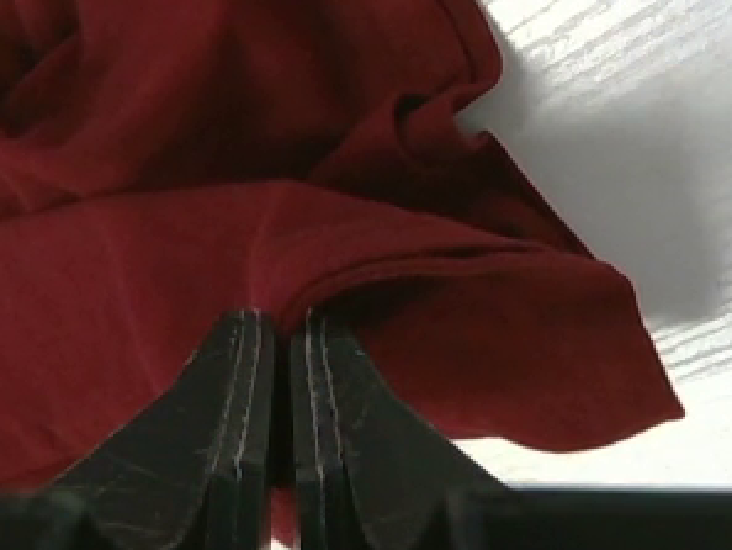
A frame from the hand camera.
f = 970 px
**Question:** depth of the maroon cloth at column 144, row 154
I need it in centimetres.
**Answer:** I'd estimate 26 cm.

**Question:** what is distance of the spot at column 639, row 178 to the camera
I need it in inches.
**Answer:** Looks like 9 in.

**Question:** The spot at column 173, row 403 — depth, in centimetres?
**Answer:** Roughly 10 cm from the viewpoint.

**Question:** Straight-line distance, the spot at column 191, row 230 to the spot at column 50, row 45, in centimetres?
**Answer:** Roughly 7 cm in a straight line.

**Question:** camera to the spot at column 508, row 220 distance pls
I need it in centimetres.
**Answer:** The camera is 23 cm from the spot at column 508, row 220.

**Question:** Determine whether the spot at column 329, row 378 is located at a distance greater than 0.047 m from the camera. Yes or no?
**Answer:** yes

